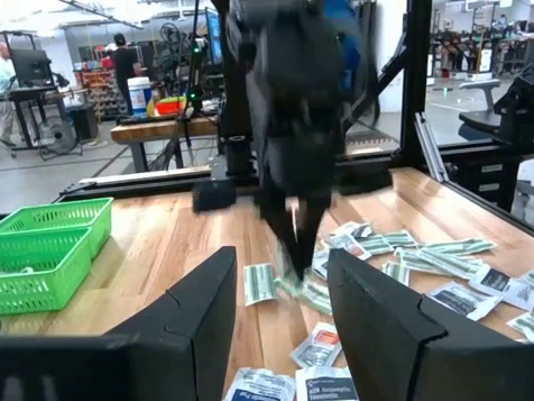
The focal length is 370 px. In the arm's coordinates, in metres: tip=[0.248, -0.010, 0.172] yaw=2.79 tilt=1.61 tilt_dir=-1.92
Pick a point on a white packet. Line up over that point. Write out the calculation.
White packet: pixel (316, 352)
Where the gripper would land: below the picture
Gap right in the picture ≈ 0.025 m
Gap up in the picture ≈ 0.168 m
Picture right, in the arm's axes = (cos(yaw), sin(yaw)) = (cos(2.79), sin(2.79)) = (-0.939, 0.344)
Picture up, in the arm's axes = (-sin(yaw), cos(yaw)) = (-0.344, -0.939)
Move = gap right × picture right + gap up × picture up = 0.025 × (-0.939, 0.344) + 0.168 × (-0.344, -0.939) = (-0.081, -0.149) m
New position = tip + move = (0.248, -0.010) + (-0.081, -0.149) = (0.167, -0.159) m
Distance to move = √((-0.081)² + (-0.149)²) = 0.170 m
Lined up before the move (within 0.02 m)? 0.170 ≥ 0.02, so no
